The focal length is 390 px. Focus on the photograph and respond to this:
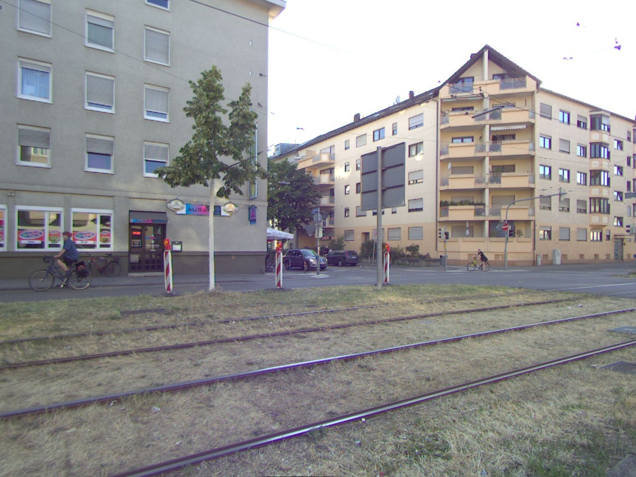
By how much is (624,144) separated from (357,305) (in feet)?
174

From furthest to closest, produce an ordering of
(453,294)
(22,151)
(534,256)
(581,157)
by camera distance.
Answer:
(581,157), (534,256), (22,151), (453,294)

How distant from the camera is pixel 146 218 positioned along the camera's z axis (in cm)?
1803

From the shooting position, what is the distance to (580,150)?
42.3m

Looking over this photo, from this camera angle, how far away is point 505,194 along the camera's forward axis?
37619 millimetres

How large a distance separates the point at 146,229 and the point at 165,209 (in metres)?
3.24

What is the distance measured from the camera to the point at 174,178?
8.76 meters

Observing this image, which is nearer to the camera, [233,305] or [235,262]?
[233,305]

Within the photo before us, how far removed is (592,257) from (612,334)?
144ft

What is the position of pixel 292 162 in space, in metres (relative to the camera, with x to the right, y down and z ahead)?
(-3.15, -8.97, 48.06)

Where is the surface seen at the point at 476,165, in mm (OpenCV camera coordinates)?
(15025, -6687, 38118)

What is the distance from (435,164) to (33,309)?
3650 centimetres

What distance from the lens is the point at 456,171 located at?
36.3 metres

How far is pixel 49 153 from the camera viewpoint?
16.4 m

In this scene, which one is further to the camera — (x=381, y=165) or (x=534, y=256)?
(x=534, y=256)

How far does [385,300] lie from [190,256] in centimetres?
1311

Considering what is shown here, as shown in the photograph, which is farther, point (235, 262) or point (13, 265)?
point (235, 262)

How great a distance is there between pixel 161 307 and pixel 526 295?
9.61 meters

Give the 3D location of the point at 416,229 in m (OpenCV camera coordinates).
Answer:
(10.02, -0.92, 40.43)

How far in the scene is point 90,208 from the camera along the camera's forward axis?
57.0 feet

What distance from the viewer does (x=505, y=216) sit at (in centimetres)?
3093

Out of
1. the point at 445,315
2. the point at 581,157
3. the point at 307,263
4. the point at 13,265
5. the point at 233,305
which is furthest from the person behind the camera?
the point at 581,157

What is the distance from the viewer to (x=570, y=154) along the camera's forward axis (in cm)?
4081
